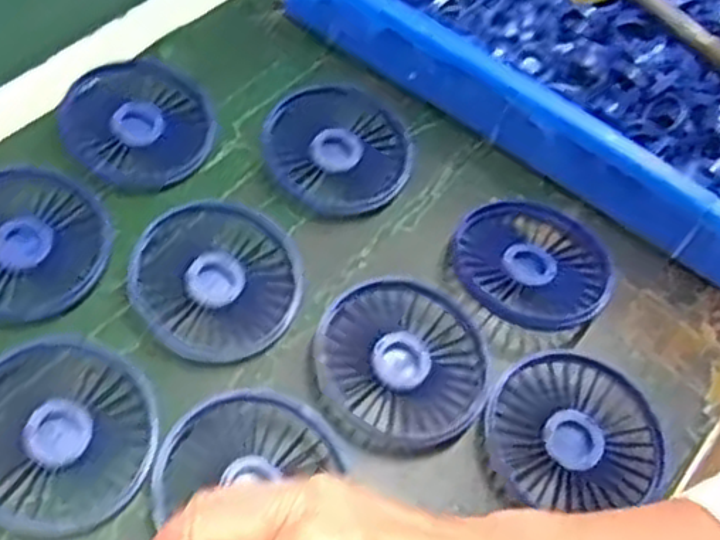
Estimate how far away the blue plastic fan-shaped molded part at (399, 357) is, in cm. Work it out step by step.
Endpoints: (399, 278), (399, 457)
True size: about 9.1 cm
Apparent size = 457 - 278 = 179 px
Focal length: about 920 px
Depth = focal length * true size / apparent size = 920 * 9.1 / 179 = 46.8 cm
